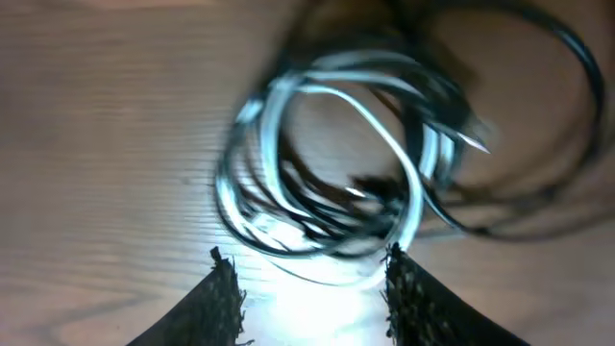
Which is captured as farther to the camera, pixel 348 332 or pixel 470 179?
pixel 348 332

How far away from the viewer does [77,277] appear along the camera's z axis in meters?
0.22

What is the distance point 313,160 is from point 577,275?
6.89 inches

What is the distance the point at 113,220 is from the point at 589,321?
1.022ft

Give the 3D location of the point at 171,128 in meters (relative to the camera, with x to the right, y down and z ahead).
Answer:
(-0.077, -0.025, 0.180)

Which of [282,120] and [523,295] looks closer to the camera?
[282,120]

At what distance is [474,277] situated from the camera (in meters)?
0.19

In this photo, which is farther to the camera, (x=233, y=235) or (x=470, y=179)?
(x=233, y=235)

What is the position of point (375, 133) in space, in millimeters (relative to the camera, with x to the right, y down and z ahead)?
(39, -21, 172)

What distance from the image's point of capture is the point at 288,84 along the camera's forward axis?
164 mm

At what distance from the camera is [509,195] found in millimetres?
176

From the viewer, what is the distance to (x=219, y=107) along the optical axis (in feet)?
0.57

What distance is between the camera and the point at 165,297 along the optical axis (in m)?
0.22

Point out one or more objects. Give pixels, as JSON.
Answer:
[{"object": "blurred cables", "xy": [327, 153]}]

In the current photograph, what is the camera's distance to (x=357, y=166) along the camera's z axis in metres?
0.18

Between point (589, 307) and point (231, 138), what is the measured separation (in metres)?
0.24

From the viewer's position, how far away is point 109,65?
172 mm

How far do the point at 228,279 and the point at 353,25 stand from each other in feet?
0.44
